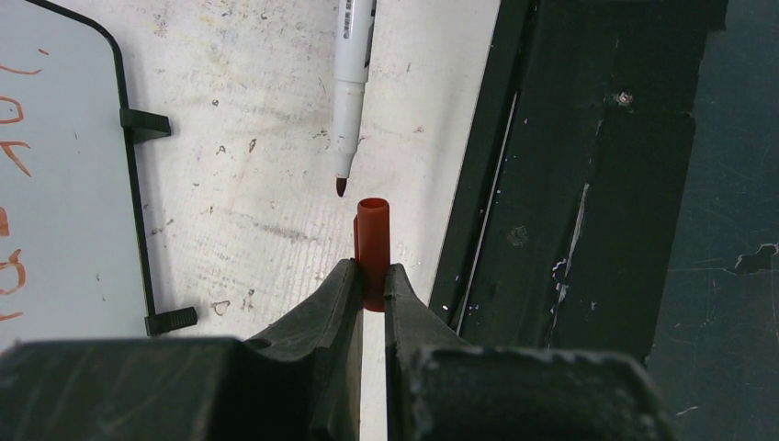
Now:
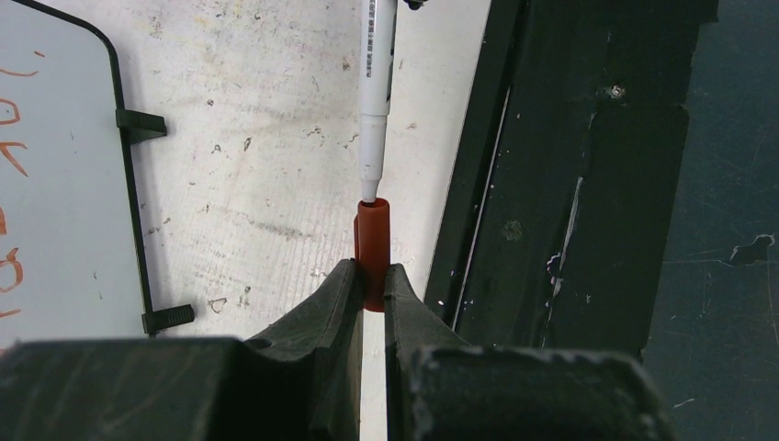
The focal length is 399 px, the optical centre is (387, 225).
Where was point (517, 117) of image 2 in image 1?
[524, 122]
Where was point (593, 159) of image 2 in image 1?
[600, 166]
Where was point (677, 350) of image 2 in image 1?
[681, 358]
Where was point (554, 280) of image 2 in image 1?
[559, 286]
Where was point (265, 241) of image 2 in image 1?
[270, 243]
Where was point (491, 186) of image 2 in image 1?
[498, 192]
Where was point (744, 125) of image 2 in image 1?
[750, 134]
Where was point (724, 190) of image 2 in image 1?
[729, 199]
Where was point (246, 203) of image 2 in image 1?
[251, 205]
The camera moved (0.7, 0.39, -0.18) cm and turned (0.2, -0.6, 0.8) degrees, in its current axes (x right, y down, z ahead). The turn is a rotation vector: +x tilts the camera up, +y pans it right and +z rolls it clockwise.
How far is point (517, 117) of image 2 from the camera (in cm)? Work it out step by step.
Match in image 1: (524, 122)
Lens distortion: small
Without the rotation = (524, 122) rotated by (-0.2, 0.6, -0.8) degrees = (527, 121)
Disparity in x = 527 - 517 = 10 px
Pixels from centre = 527 - 387 = 140 px
Depth = (focal length × move right - pixels from centre × move ahead) / disparity = (399 × 0.7 - 140 × (-0.18)) / 10 = (279.3 - (-25.2)) / 10 = 304.5 / 10 = 30.4 cm
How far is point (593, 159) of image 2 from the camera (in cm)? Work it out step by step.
Match in image 1: (600, 166)
Lens distortion: small
Without the rotation = (600, 166) rotated by (-0.2, 0.6, -0.8) degrees = (604, 164)
Disparity in x = 604 - 593 = 11 px
Pixels from centre = 604 - 387 = 217 px
Depth = (focal length × move right - pixels from centre × move ahead) / disparity = (399 × 0.7 - 217 × (-0.18)) / 11 = (279.3 - (-39.06)) / 11 = 318.36 / 11 = 28.9 cm
